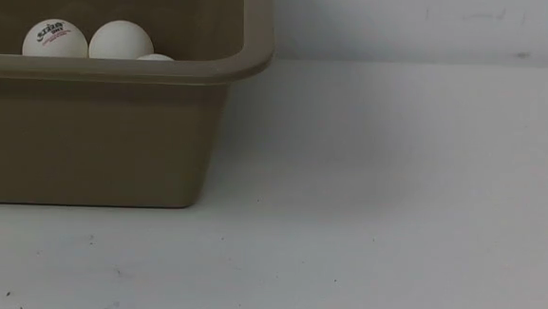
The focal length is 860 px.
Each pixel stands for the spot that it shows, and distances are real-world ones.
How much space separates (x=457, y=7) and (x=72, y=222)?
30.4cm

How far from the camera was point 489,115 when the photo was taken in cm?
54.3

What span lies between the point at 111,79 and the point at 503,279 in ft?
0.650

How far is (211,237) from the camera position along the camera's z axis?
16.21 inches

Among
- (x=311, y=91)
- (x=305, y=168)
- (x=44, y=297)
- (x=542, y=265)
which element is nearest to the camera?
(x=44, y=297)

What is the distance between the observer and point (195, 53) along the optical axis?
1.844 feet

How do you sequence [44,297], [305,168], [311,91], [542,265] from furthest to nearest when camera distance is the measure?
[311,91]
[305,168]
[542,265]
[44,297]

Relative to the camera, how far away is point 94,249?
0.397 m

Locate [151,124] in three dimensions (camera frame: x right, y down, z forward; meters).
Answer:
(-0.054, -0.014, 0.378)

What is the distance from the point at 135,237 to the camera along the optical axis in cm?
40.7

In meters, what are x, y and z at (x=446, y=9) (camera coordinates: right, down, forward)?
(0.111, -0.093, 0.586)

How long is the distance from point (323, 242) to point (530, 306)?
95mm

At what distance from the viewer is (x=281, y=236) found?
418 millimetres

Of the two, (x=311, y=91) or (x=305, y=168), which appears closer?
(x=305, y=168)

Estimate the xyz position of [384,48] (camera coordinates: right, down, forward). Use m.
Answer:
(0.073, -0.071, 0.599)

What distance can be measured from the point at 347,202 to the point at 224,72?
124 mm

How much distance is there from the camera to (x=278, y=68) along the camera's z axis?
58.5cm

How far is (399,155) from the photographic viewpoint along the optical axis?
1.619 ft

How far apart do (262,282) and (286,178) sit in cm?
9.2

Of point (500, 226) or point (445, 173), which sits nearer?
point (500, 226)

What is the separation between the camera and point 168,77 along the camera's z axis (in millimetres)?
351

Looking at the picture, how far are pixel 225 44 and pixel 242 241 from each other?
4.66 inches

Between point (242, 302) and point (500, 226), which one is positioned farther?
point (500, 226)
